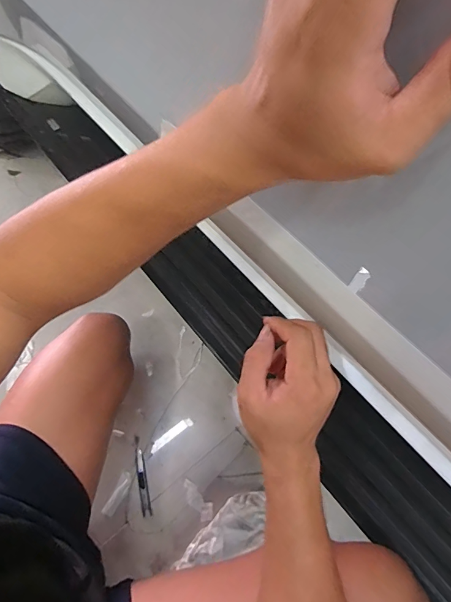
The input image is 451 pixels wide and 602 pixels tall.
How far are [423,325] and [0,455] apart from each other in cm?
71.2

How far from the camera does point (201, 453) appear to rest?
2.868 feet

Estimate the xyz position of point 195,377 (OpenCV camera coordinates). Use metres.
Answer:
(-0.072, 0.185, 0.952)

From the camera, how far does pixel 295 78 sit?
5.75 inches

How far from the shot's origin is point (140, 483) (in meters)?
0.835

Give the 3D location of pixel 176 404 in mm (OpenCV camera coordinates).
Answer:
(-115, 244, 928)

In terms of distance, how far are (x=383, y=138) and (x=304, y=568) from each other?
32.6 cm

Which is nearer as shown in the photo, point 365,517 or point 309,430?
point 309,430

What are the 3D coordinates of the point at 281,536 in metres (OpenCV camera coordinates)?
(0.047, 0.198, 0.331)

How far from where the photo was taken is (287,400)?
31.8 centimetres

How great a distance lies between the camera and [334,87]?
0.448 ft

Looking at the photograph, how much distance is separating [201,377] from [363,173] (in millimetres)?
829

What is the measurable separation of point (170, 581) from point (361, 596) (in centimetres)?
23.1

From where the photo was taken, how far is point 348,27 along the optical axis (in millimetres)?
121

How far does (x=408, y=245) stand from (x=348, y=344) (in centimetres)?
35.7

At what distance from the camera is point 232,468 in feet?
2.785

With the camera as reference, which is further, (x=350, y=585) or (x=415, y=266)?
(x=415, y=266)

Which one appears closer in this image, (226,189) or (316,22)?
(316,22)

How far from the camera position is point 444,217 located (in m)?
0.694

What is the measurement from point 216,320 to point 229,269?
8.2cm

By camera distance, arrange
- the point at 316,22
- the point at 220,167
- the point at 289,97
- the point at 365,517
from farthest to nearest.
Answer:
the point at 365,517, the point at 220,167, the point at 289,97, the point at 316,22

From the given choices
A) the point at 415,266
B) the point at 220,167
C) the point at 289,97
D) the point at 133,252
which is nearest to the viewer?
the point at 289,97

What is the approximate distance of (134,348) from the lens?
0.971m
